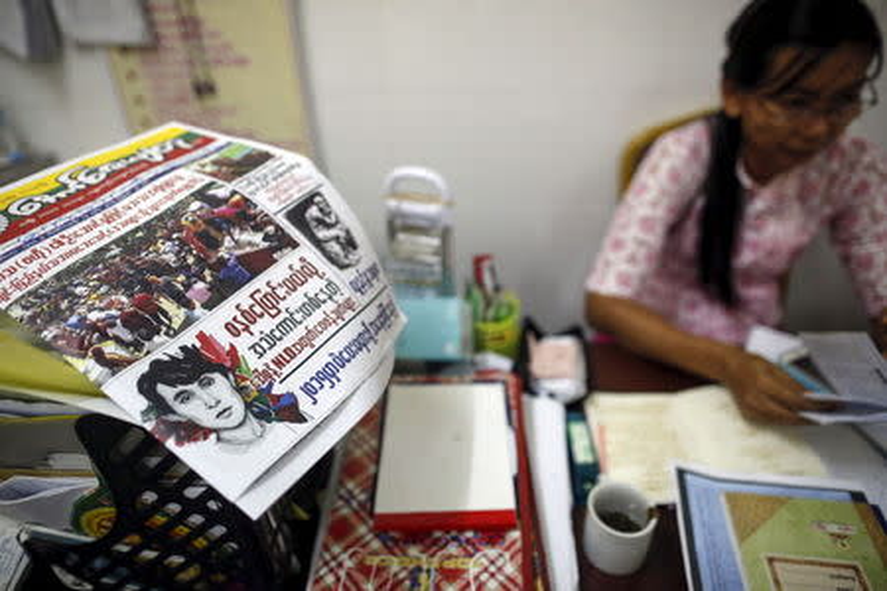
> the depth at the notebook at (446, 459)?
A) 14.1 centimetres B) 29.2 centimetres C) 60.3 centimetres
C) 60.3 centimetres
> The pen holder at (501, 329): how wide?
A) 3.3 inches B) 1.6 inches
A) 3.3 inches
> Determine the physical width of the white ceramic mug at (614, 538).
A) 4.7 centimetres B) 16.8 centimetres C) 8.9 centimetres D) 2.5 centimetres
C) 8.9 centimetres
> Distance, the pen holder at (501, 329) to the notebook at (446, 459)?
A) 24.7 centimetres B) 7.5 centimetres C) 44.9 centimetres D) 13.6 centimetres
A) 24.7 centimetres
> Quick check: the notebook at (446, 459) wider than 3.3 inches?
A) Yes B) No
A) Yes
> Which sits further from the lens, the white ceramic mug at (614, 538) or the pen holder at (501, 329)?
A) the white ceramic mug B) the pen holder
B) the pen holder
